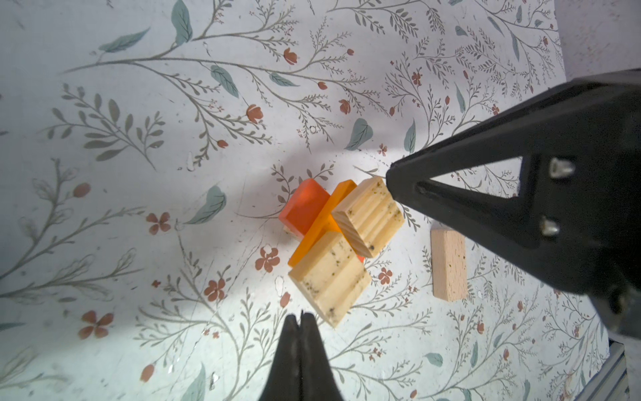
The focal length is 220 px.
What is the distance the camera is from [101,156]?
12.2 centimetres

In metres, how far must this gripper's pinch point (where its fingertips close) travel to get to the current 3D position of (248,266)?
0.065

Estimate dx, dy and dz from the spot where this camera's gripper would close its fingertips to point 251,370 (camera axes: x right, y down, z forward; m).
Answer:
(-0.031, 0.052, 0.050)

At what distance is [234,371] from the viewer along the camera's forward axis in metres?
0.140

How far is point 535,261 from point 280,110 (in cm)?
15.7

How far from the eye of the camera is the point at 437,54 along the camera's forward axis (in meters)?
0.244

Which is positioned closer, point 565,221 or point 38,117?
point 565,221

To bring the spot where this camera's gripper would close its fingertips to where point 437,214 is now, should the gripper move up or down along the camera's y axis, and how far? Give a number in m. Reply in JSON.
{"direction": "up", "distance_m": 0.043}

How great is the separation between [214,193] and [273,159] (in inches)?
1.78

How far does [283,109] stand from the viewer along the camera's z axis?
0.166m

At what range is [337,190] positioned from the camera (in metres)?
0.138

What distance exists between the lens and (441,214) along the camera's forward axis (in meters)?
0.109

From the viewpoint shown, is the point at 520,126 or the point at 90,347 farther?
the point at 90,347

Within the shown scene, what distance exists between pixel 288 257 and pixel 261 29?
0.155m

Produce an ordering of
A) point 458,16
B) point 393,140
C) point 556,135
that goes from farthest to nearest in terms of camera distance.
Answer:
point 458,16
point 393,140
point 556,135

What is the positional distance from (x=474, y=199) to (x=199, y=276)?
0.157m

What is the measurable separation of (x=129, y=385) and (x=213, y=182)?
111 mm

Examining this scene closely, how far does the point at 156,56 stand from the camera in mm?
136

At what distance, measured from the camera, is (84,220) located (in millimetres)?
117

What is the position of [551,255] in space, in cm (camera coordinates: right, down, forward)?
(9.5, 2.0, 8.5)

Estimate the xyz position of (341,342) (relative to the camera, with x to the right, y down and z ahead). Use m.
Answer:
(0.030, 0.102, 0.172)

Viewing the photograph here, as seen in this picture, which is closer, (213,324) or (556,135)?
(556,135)

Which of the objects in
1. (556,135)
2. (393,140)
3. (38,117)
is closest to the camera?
(556,135)

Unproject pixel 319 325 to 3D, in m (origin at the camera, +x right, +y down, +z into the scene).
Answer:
(0.013, 0.088, 0.166)

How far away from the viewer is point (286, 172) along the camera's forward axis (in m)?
0.164

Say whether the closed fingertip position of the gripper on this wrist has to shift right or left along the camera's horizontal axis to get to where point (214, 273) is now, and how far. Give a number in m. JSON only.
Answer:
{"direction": "left", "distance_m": 0.054}

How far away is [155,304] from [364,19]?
0.262 meters
